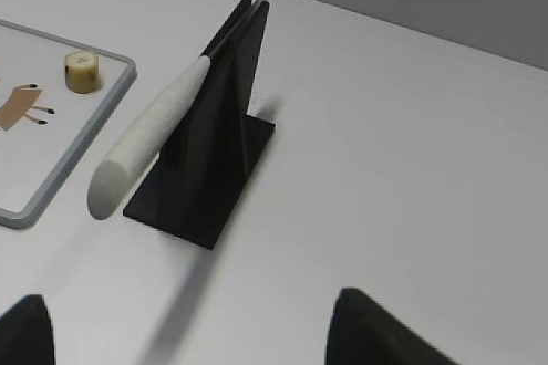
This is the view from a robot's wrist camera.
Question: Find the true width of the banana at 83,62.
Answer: 0.029 m

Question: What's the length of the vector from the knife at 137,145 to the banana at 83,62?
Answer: 0.254 m

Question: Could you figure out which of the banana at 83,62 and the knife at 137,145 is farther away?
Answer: the banana

